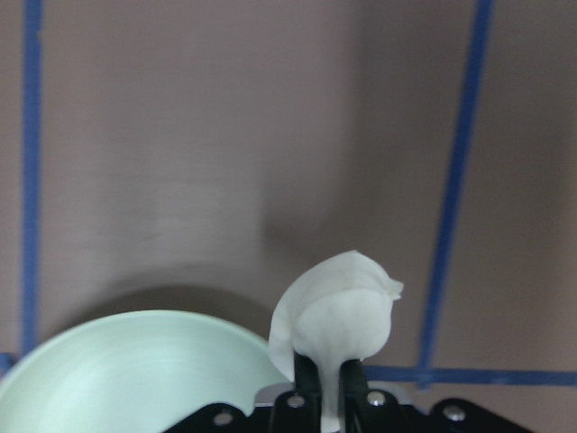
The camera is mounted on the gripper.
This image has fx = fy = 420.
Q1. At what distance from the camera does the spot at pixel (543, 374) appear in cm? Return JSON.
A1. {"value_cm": 25.6}

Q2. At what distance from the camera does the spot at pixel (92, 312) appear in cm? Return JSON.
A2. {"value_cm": 24.4}

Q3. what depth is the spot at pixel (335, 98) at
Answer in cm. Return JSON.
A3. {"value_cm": 22.7}

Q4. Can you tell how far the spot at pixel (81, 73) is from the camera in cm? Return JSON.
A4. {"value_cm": 22.3}

